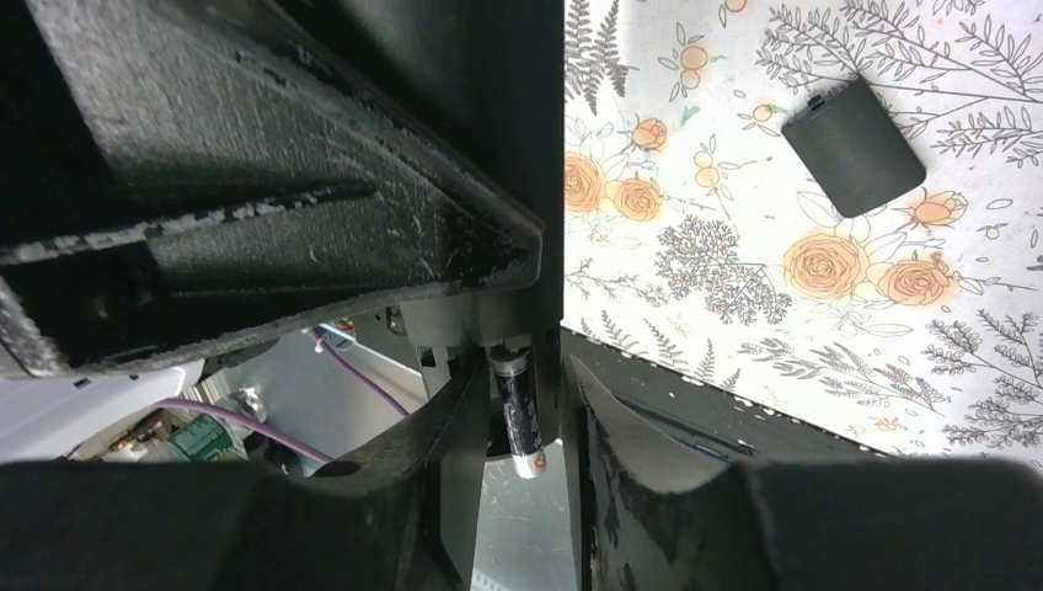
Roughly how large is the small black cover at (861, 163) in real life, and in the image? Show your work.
True span ≈ 5.9 cm
Edge pixels: (816, 96), (887, 201)
Span in pixels = sqrt((887 - 816)^2 + (201 - 96)^2) = 127 px
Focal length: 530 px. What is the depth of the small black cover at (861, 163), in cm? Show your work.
Distance from the camera = focal length * true span / span in pixels = 530 * 5.9 / 127 = 24.6 cm
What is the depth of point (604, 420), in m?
0.095
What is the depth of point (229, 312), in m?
0.091
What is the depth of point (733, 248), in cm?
30.2
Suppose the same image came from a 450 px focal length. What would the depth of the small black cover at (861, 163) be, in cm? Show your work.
Distance from the camera = focal length * true span / span in pixels = 450 * 5.9 / 127 = 20.9 cm
